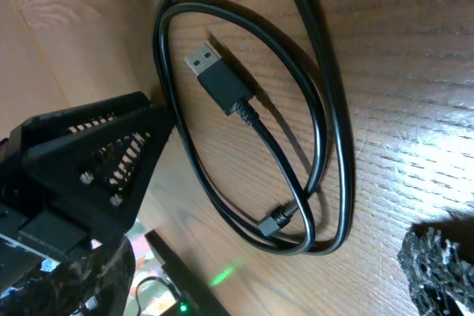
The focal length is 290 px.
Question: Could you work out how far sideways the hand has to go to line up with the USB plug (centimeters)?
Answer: Close to 1.9 cm to the left.

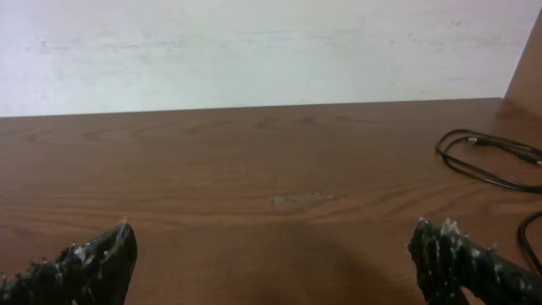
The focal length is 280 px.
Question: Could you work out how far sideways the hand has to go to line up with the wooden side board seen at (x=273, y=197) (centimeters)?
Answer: Close to 0.6 cm to the right.

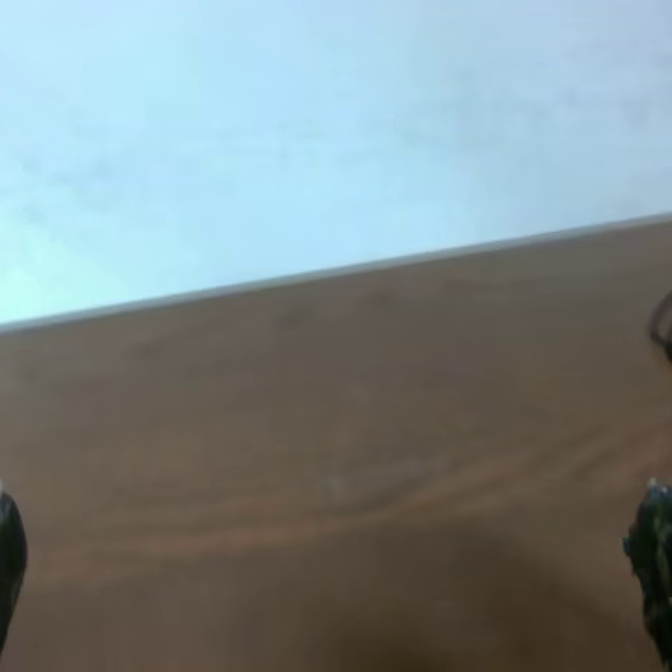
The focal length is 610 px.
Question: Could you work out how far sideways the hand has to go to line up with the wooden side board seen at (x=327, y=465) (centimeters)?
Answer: Close to 0.6 cm to the right.

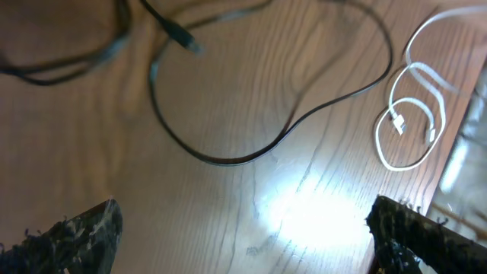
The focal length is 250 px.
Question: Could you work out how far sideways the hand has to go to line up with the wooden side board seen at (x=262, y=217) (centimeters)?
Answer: Close to 2.7 cm to the right.

